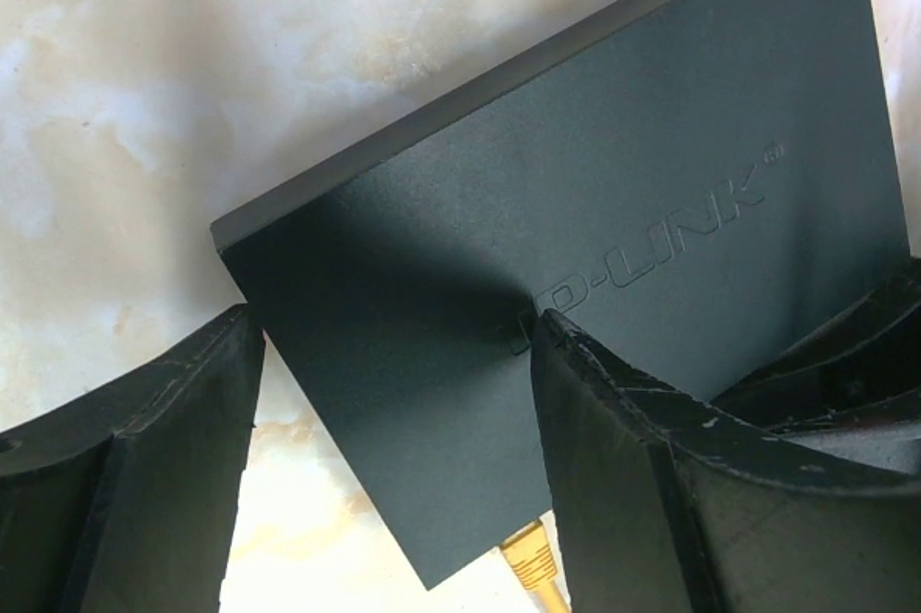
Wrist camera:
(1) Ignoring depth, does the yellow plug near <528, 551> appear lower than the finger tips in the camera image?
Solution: yes
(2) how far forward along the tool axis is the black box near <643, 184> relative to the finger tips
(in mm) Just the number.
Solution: 25
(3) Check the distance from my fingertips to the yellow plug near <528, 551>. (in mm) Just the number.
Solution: 82
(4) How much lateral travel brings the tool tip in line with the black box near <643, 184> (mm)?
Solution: right: 57
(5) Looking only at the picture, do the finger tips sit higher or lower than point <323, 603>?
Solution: higher
